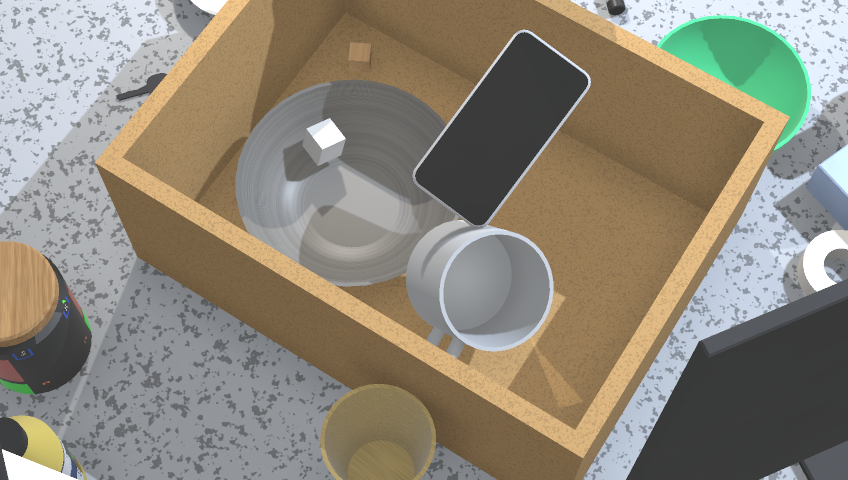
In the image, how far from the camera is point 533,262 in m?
1.08

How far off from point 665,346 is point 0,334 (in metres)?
0.51

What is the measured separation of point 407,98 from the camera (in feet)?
3.87

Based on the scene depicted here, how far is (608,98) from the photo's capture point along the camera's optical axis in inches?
44.61

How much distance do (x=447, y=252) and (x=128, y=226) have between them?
0.26 m

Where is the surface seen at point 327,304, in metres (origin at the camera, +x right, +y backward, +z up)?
(-0.066, -0.979, -0.044)

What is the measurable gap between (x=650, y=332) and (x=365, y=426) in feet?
0.79

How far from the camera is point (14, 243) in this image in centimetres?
105.1

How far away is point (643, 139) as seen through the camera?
3.786 ft

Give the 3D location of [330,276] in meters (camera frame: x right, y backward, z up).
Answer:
(-0.074, -1.138, -0.029)

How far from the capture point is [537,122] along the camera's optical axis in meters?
1.05

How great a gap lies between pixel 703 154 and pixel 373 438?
0.34 metres

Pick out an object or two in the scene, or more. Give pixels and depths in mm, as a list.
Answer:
- mug (479,286): 1129 mm
- phone (501,128): 1055 mm

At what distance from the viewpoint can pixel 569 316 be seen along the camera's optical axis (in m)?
1.15

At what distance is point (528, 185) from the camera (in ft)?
3.94

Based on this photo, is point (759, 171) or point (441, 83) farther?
point (441, 83)

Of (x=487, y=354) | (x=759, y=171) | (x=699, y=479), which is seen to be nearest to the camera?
(x=699, y=479)

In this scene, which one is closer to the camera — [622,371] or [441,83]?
[622,371]
